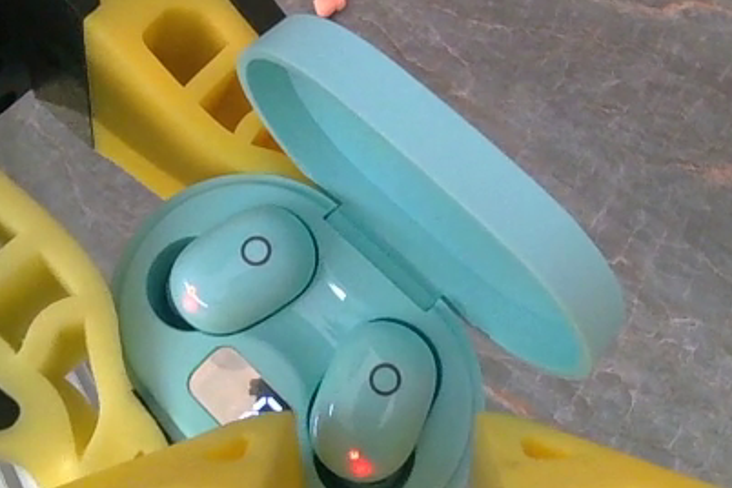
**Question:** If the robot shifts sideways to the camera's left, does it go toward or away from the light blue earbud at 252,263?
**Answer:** toward

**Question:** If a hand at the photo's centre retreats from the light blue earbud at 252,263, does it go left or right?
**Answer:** right

